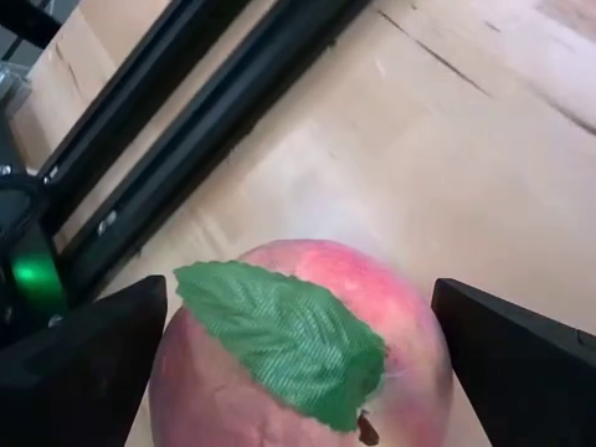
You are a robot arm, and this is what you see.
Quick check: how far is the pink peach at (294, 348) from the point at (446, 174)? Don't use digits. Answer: nine centimetres
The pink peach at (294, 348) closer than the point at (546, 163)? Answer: yes
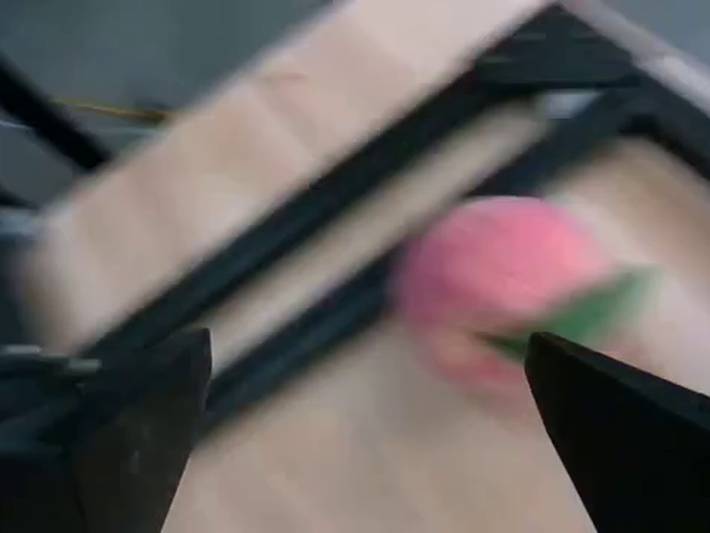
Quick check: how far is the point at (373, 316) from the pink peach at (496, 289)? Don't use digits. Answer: seven centimetres
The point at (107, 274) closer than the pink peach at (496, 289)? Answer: no
